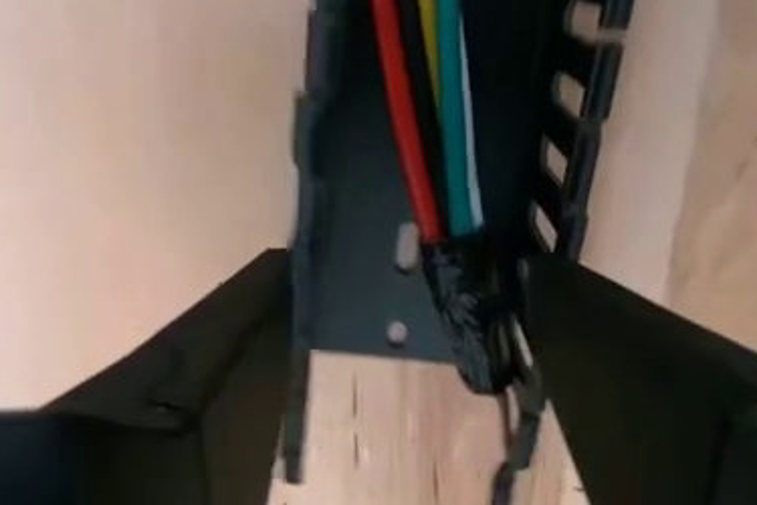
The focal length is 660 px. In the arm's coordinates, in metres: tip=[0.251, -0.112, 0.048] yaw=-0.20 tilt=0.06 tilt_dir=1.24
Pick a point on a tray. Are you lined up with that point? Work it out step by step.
Tray: at (356, 237)
Where the gripper would land: (400, 200)
Error right in the image ≈ -0.010 m
Error up in the image ≈ -0.010 m
Image right, in the arm's axes = (cos(yaw), sin(yaw)) = (cos(-0.20), sin(-0.20)) = (0.980, -0.199)
Image up, in the arm's axes = (-sin(yaw), cos(yaw)) = (0.199, 0.980)
Move = error right × image right + error up × image up = -0.010 × (0.980, -0.199) + (-0.010) × (0.199, 0.980) = (-0.012, -0.008) m
Goal = tip + move = (0.251, -0.112) + (-0.012, -0.008) = (0.239, -0.120) m
Distance to move = √((-0.012)² + (-0.008)²) = 0.014 m
Lined up (within 0.02 m)? 0.014 < 0.02, so yes
